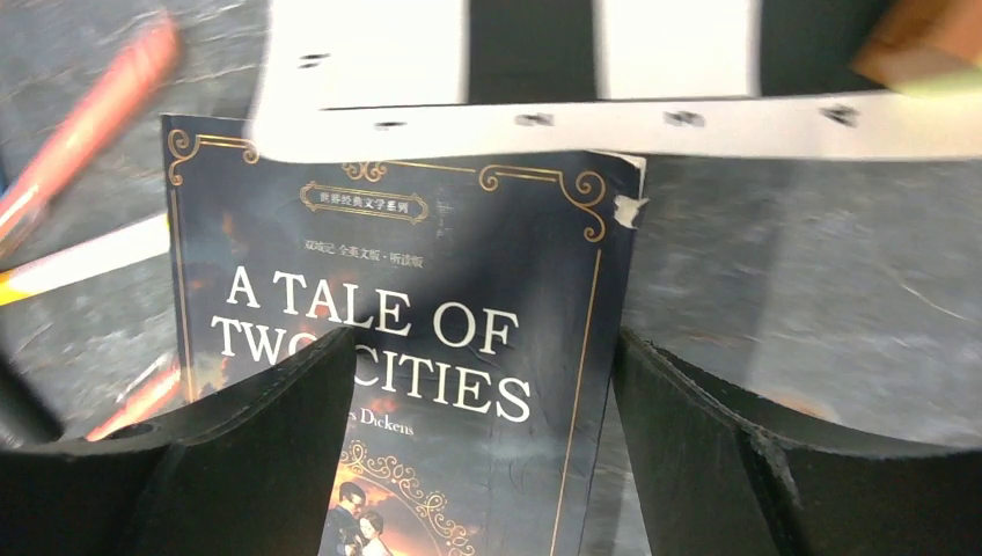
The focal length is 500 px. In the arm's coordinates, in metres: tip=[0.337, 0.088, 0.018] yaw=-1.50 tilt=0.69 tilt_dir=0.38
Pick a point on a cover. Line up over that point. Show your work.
Cover: at (405, 313)
Where the gripper would land: (483, 335)
Error right in the picture: about -0.022 m
Error up in the picture: about 0.008 m
Picture right, in the arm's axes = (cos(yaw), sin(yaw)) = (cos(-1.50), sin(-1.50)) = (0.071, -0.997)
Picture up, in the arm's axes = (-sin(yaw), cos(yaw)) = (0.997, 0.071)
Move = error right * picture right + error up * picture up = -0.022 * (0.071, -0.997) + 0.008 * (0.997, 0.071) = (0.006, 0.023) m
New position = tip + move = (0.337, 0.088) + (0.006, 0.023) = (0.343, 0.111) m
Length of the move = sqrt(0.006^2 + 0.023^2) = 0.024 m
Lined up already (within 0.02 m)? 0.024 >= 0.02, so no
